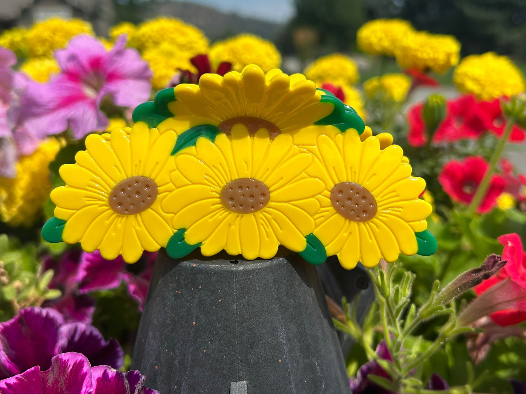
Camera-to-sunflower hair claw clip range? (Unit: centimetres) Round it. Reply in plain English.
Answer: 16 cm or so.
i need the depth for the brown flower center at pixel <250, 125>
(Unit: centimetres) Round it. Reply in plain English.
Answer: Roughly 16 cm.
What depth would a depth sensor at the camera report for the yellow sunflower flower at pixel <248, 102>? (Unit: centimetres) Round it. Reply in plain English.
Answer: The camera is 16 cm from the yellow sunflower flower at pixel <248, 102>.
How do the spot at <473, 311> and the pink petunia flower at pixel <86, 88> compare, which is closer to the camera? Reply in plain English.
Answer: The closer one is the spot at <473, 311>.
